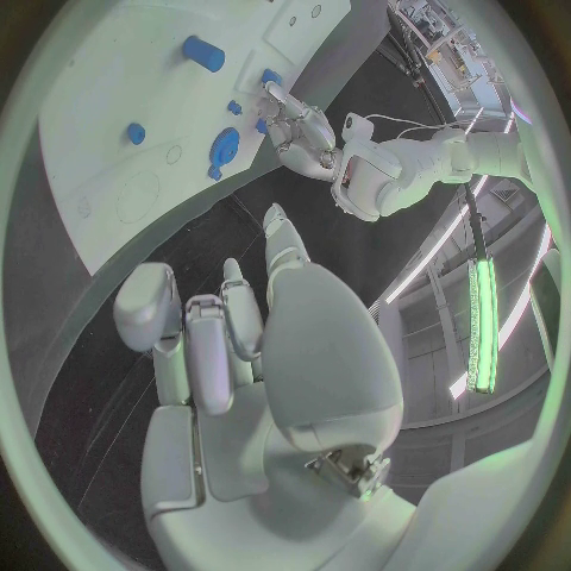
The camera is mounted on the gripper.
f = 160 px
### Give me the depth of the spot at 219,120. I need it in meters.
0.176 meters

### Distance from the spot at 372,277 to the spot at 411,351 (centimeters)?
218.5 centimeters

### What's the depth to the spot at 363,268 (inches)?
43.0 inches

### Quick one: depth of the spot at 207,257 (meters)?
0.780 meters

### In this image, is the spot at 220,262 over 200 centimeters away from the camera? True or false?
false

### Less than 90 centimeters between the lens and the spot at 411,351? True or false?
false

